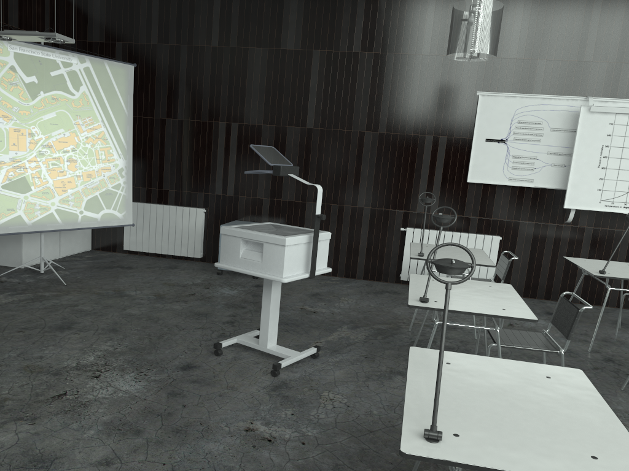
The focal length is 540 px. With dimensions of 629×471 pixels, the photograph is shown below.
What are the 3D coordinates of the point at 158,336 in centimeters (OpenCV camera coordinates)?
(-118, 77, 412)

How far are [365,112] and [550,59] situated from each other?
2049 mm

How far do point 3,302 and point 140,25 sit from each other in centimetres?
376

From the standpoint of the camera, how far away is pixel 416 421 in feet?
5.56

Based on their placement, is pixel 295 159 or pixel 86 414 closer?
pixel 86 414

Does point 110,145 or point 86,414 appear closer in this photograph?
point 86,414

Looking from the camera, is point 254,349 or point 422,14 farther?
point 422,14

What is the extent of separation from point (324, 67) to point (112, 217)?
9.65 feet

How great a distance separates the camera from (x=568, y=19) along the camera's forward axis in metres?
5.79

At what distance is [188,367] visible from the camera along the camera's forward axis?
3600 millimetres

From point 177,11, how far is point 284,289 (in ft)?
11.9

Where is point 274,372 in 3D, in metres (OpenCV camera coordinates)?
(-0.26, 0.89, 3.54)

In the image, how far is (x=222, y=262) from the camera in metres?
3.68

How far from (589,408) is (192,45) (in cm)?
601

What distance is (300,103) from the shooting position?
6.40m

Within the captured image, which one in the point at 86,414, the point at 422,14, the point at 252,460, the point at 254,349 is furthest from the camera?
the point at 422,14

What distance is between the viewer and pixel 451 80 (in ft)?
19.9

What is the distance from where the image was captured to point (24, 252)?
5.90 meters

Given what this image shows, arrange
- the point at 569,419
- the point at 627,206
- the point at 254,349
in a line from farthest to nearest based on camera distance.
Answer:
the point at 627,206, the point at 254,349, the point at 569,419

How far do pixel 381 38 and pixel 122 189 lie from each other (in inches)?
133

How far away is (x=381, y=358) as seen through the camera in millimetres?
4025

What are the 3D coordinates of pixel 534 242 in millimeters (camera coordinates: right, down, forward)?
(2472, 80, 6133)

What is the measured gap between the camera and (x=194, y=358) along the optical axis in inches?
148
